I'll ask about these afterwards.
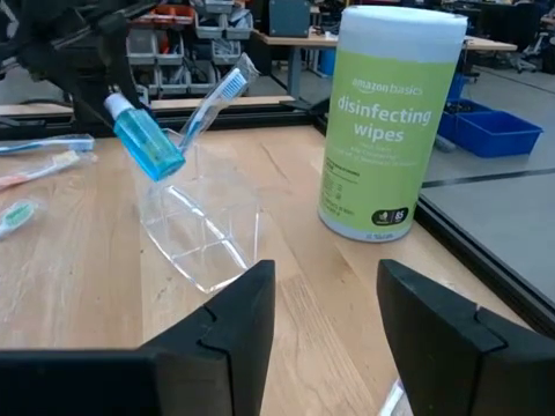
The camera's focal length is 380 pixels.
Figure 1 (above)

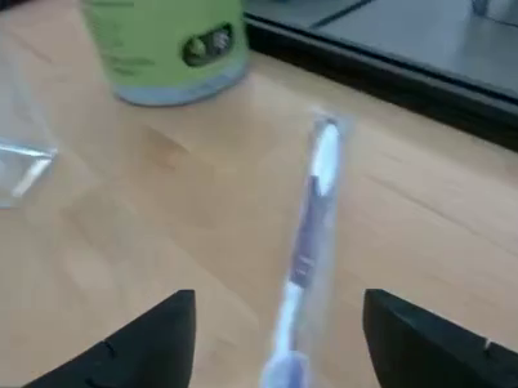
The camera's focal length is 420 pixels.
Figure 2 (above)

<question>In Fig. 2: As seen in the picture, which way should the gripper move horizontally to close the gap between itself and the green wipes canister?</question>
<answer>Left.</answer>
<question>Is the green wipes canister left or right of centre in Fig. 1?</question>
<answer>Right.</answer>
